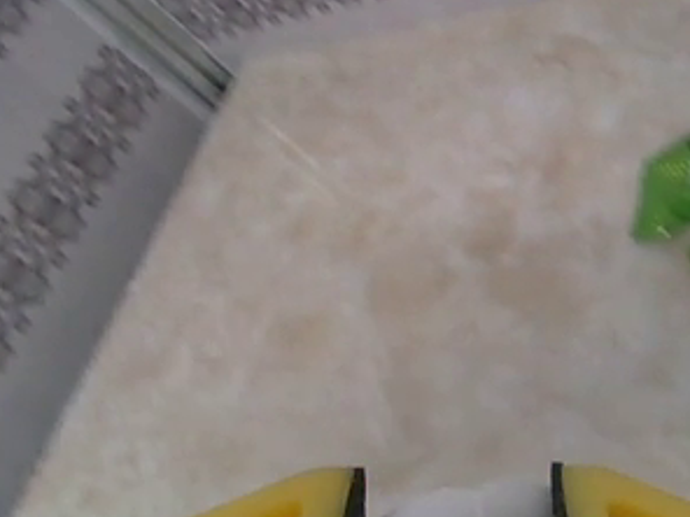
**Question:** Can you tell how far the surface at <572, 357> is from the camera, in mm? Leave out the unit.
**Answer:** 472

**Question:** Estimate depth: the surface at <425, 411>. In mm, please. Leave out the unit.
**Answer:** 518

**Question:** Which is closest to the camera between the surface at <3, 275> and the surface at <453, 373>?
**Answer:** surface at <453, 373>

